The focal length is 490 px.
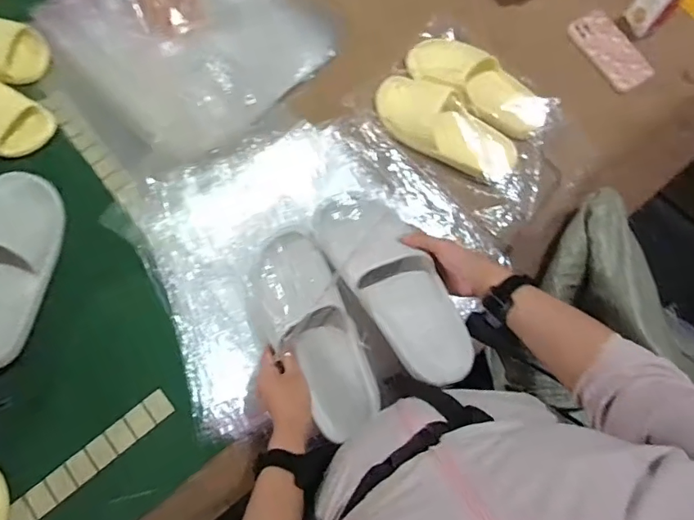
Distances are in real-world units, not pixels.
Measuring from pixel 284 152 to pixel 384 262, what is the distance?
285 millimetres

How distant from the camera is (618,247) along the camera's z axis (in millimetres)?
663

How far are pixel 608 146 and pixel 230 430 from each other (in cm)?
74.3

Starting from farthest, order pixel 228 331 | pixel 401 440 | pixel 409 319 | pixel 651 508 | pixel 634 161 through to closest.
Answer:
pixel 634 161 → pixel 228 331 → pixel 409 319 → pixel 401 440 → pixel 651 508

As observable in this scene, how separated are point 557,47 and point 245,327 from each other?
27.41 inches

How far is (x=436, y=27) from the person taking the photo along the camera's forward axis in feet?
2.742

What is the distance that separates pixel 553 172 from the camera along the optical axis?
76.3 centimetres

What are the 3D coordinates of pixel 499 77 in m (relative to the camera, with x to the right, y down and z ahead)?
(0.251, -0.300, 0.791)

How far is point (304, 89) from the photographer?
1.071 meters

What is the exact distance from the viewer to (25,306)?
0.698 metres

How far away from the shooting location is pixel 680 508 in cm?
23.6

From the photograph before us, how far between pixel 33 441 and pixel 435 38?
2.829 ft

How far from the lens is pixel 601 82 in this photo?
0.805m

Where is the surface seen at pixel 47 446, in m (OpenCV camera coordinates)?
(-0.424, 0.265, 0.722)

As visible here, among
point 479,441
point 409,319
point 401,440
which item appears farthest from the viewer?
point 409,319

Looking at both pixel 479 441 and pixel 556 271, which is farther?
pixel 556 271

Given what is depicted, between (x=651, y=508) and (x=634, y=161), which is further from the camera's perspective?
(x=634, y=161)

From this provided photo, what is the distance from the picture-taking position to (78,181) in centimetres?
78.0

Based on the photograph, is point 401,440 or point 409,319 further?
point 409,319

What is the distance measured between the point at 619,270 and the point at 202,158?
24.36 inches

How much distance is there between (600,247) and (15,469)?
877 mm

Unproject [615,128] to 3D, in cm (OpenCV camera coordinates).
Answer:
(45.2, -22.1, 80.1)

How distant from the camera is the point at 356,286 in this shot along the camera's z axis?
59.2cm
